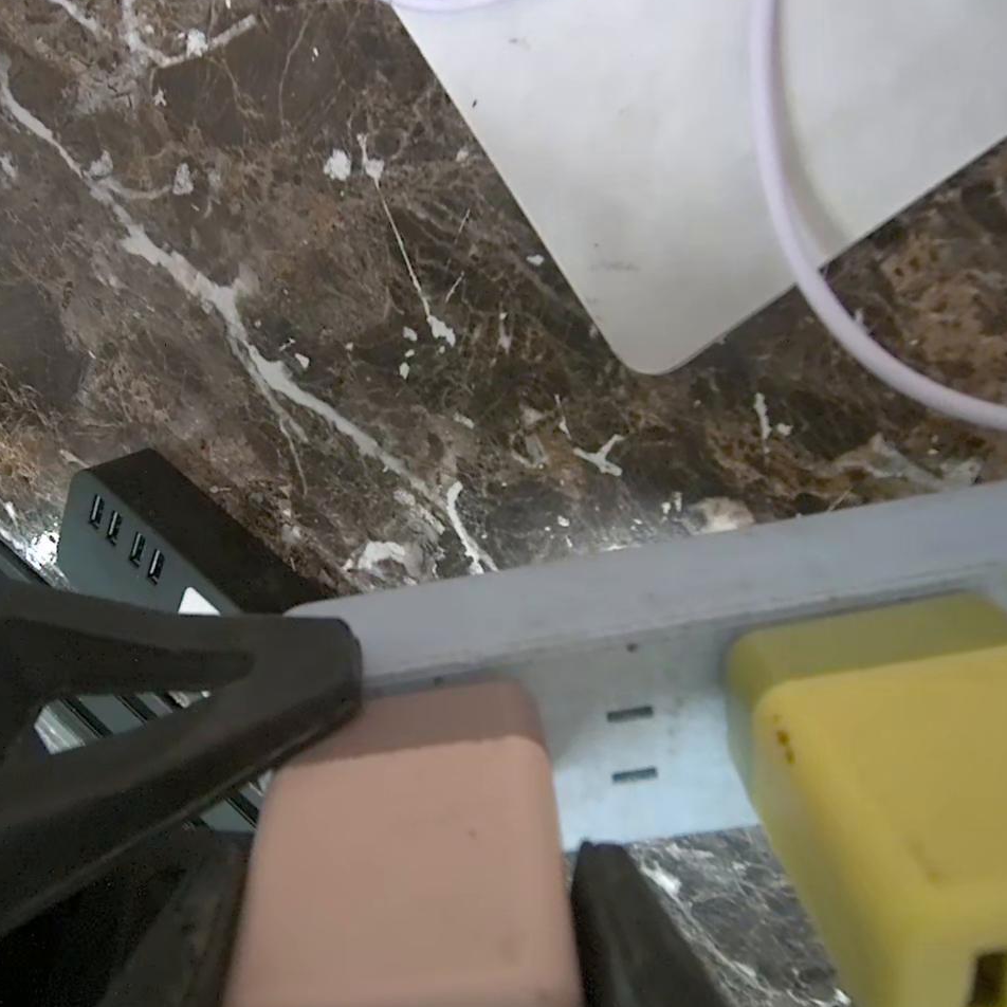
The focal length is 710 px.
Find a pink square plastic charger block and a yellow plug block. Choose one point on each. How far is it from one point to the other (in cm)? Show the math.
Pink square plastic charger block: pixel (407, 1006), depth ~ 6.8 cm
Yellow plug block: pixel (1000, 839), depth ~ 7.3 cm
Gap in the image plane ~ 6.2 cm
Depth gap = 7.3 - 6.8 = 0.5 cm
Distance = sqrt(gap in the image plane**2 + depth gap**2) = sqrt(6.2**2 + 0.5**2) = 6.2 cm
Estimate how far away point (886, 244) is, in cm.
15.7
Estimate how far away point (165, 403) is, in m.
0.272
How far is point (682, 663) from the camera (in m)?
0.113
